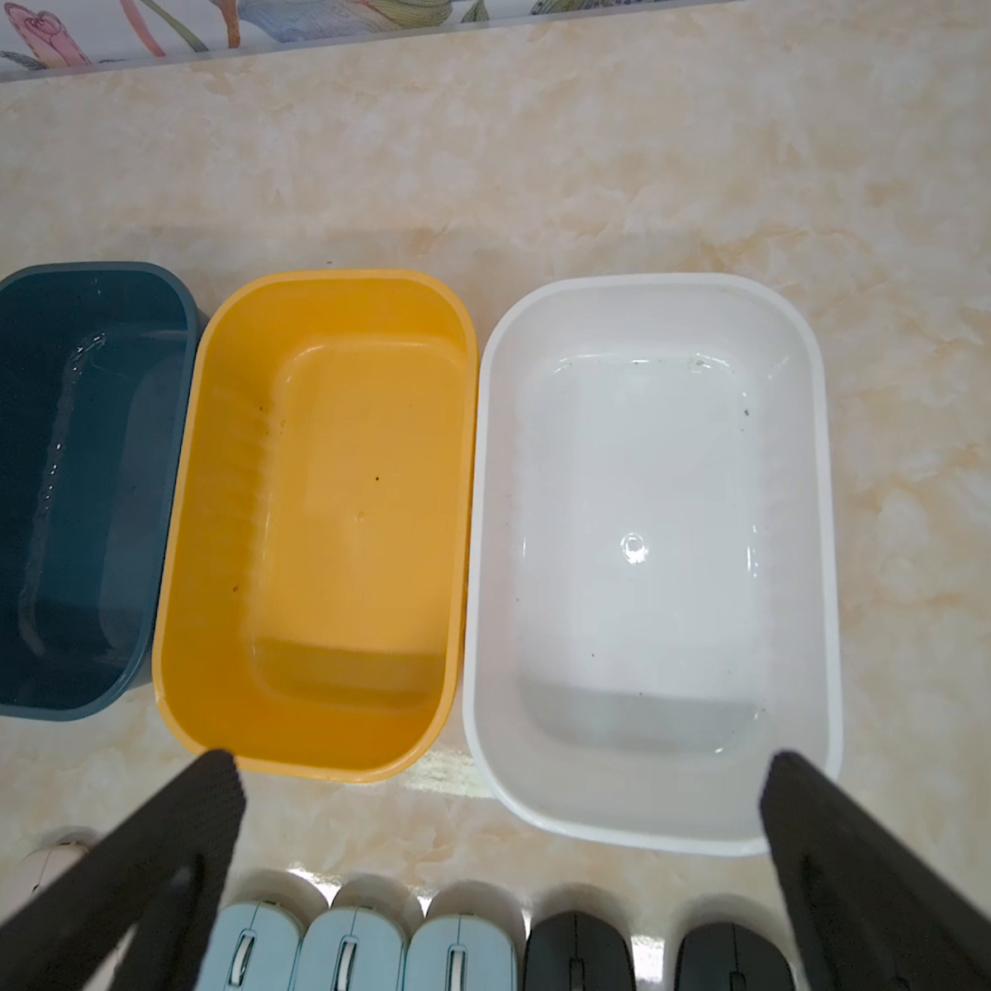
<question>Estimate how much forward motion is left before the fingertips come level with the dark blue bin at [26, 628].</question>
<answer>21.9 centimetres.</answer>
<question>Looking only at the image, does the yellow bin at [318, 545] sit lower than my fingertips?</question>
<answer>No.</answer>
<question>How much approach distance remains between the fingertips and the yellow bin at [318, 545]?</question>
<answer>23.0 centimetres.</answer>
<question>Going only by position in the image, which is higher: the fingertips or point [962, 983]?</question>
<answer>The fingertips.</answer>
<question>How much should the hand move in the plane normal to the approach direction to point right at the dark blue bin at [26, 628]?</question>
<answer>Left: 31.5 centimetres, down: 15.8 centimetres.</answer>
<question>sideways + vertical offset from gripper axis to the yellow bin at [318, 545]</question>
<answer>Left: 11.7 centimetres, down: 10.3 centimetres.</answer>
